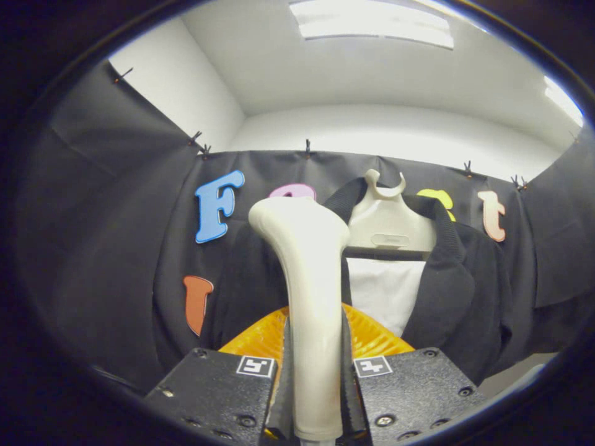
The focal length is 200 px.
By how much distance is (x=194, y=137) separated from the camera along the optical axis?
2.956 ft

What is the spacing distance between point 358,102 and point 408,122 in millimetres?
611

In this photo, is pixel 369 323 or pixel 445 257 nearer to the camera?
pixel 369 323

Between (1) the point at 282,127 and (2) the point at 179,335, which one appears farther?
(1) the point at 282,127

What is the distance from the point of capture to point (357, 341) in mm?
86

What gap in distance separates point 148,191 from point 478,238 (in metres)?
0.991

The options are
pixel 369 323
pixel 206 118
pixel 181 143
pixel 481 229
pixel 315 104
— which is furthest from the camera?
pixel 315 104

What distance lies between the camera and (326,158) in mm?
894

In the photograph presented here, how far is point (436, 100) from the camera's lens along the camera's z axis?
1.108 m

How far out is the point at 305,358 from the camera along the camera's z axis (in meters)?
0.087

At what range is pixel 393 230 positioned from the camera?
224 mm

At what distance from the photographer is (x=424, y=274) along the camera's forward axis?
0.175 metres

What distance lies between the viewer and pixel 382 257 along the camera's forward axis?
0.215m

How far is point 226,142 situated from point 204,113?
0.415 meters

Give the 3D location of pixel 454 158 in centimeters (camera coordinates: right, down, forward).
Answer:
(86.4, -43.3, 83.5)

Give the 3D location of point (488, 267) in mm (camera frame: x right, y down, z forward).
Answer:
(244, 64, 169)

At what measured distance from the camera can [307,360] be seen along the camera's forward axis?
86mm

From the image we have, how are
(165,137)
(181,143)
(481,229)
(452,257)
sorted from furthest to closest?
(181,143) → (165,137) → (481,229) → (452,257)

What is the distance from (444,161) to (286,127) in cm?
122.2

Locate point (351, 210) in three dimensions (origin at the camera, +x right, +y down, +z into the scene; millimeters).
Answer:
(65, -18, 240)

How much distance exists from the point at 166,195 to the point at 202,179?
22.0 cm

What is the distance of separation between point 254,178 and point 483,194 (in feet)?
3.497

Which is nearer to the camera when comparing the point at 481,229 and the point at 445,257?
the point at 445,257
